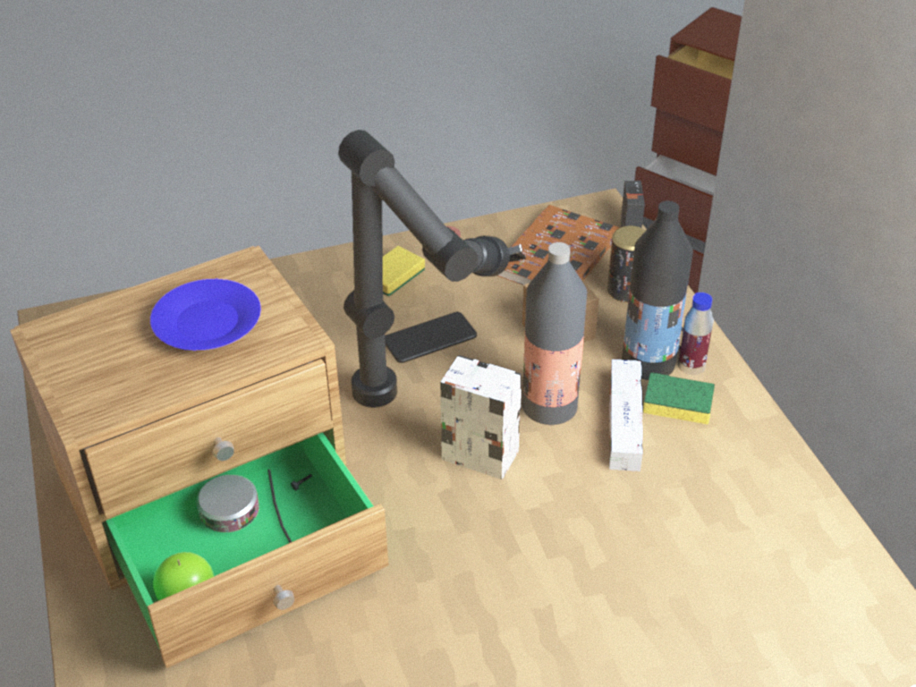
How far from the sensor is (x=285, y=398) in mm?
1618

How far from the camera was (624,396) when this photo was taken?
1895 millimetres

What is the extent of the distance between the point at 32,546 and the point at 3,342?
30.44 inches

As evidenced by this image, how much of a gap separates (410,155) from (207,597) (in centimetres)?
277.6

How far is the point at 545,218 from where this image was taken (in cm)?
227.6

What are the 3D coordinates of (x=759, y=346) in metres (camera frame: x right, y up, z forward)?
(0.600, -0.006, 2.447)

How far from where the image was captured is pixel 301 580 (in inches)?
63.29

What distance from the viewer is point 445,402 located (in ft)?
5.802

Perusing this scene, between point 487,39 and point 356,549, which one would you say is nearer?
point 356,549

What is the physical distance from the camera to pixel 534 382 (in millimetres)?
1861

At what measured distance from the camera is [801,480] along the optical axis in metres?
1.819

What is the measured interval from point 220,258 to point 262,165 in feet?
7.871

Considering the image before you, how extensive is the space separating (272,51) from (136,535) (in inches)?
128.19

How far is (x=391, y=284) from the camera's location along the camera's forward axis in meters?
2.130

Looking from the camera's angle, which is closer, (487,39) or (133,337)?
(133,337)

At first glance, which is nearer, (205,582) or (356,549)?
(205,582)

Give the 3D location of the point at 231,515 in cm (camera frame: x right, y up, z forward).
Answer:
(-31.6, -24.0, 171.1)
